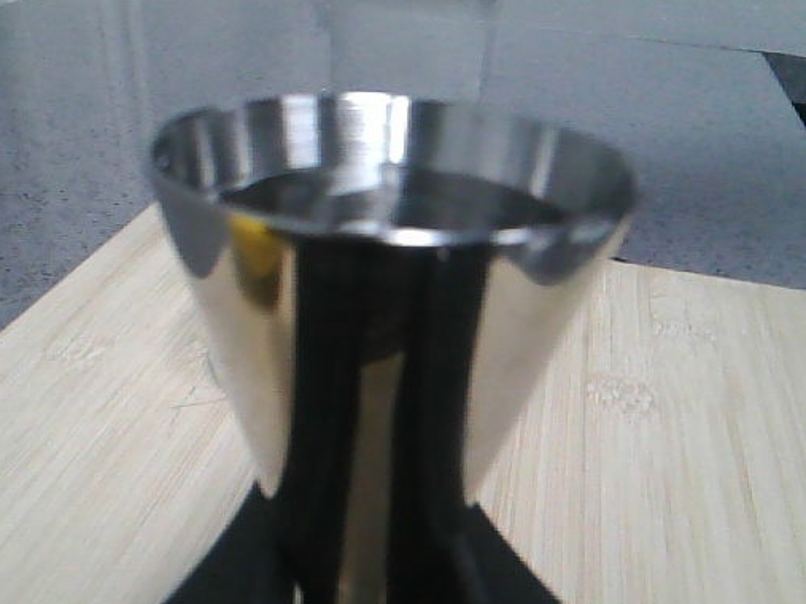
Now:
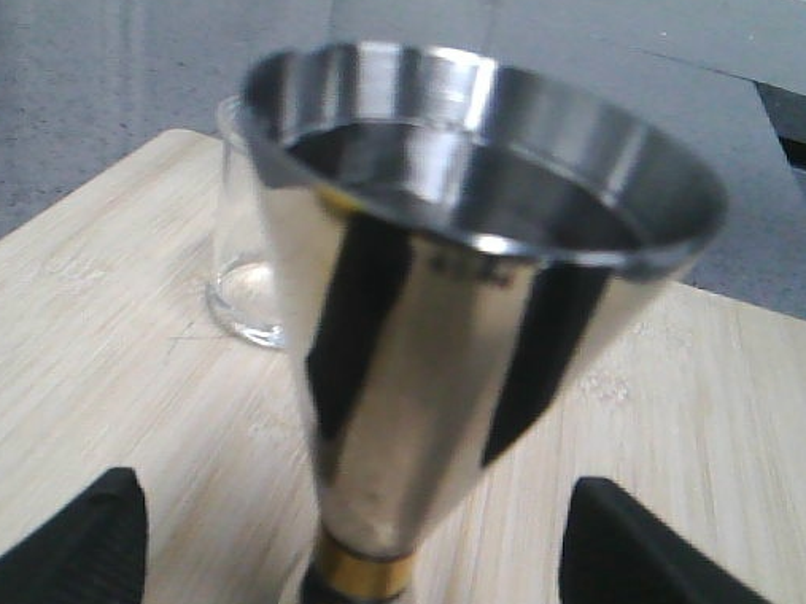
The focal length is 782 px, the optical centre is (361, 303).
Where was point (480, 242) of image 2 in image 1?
moved
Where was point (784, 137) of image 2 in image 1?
[801, 104]
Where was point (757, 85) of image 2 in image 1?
[766, 55]
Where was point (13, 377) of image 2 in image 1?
[18, 469]
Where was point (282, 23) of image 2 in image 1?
[274, 69]
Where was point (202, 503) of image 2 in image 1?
hidden
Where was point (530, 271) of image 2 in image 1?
moved
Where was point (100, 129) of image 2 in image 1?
[101, 203]
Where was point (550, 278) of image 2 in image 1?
moved
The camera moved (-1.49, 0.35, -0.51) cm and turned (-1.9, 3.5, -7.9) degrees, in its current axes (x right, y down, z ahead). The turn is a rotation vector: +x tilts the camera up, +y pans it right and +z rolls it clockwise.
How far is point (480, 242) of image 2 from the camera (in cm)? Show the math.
In image 1: it moved, so can't triangulate
Depth ≈ 6.5 cm
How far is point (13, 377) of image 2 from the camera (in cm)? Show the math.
In image 1: (18, 469)
Lens distortion: small
Corrected for the turn = (18, 469) rotated by (1.9, -3.5, 7.9) degrees = (-57, 394)
Parallax in x = -57 - 13 = -70 px
Pixels from centre = -57 - 361 = -418 px
Depth = (focal length · move right - pixels from centre · move ahead) / parallax = (782 · (-1.49) - (-418) · (-0.51)) / (-70) = (-1165.18 - 213.18) / (-70) = -1378.36 / (-70) = 19.7 cm
